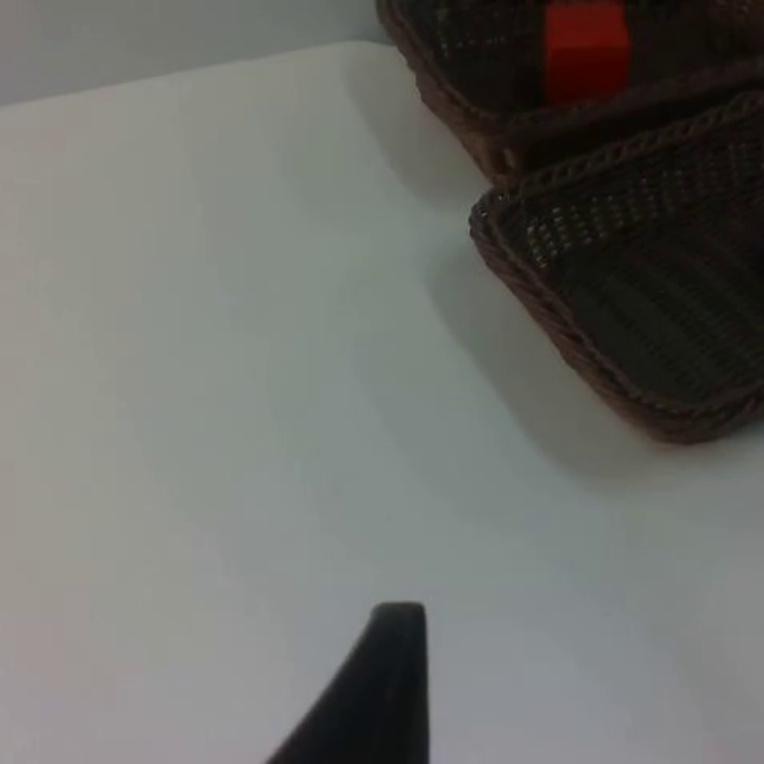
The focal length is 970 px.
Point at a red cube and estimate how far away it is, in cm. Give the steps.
Location: (586, 32)
Opposite edges: (545, 53), (629, 53)
Apparent size = 629 - 545 = 84 px
Real size ~ 5.3 cm
Distance = focal length * real size / apparent size = 970 * 5.3 / 84 = 61.2 cm
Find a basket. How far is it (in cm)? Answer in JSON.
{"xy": [647, 247], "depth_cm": 57.1}
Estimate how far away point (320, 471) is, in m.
0.489
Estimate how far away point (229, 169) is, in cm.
65.1
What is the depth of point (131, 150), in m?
0.666
